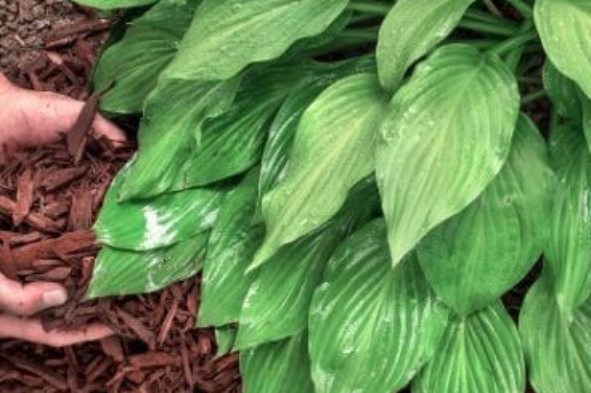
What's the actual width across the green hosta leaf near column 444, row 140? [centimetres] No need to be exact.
9 centimetres
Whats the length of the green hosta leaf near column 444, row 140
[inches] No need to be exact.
7 inches
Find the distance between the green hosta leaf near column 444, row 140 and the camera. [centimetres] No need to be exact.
110 centimetres
